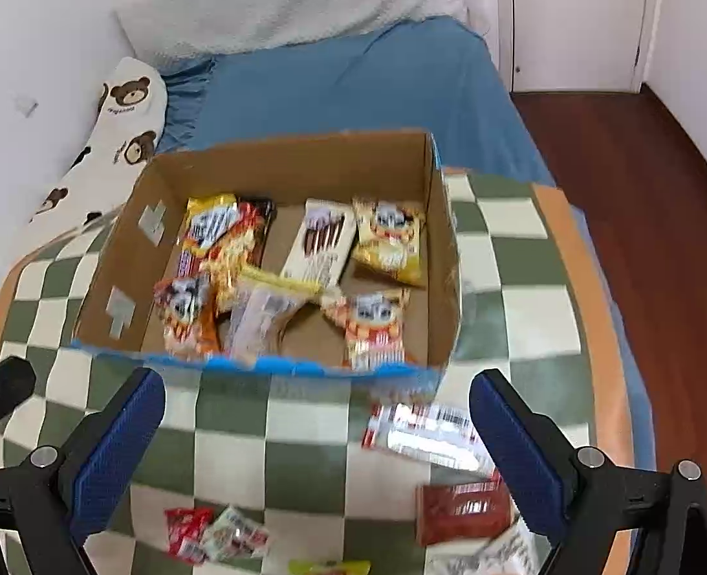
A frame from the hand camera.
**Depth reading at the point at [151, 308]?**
Close to 444 millimeters.

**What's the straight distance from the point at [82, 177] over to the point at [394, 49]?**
That's roughly 1204 millimeters.

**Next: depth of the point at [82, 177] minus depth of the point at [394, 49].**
Close to -176 millimeters.

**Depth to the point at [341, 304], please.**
I'd say 403 millimeters.

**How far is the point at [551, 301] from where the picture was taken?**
Somewhere near 402 millimeters.

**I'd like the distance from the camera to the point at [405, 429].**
It's roughly 376 millimeters from the lens.

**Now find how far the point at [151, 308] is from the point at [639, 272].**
It's about 1440 millimeters.

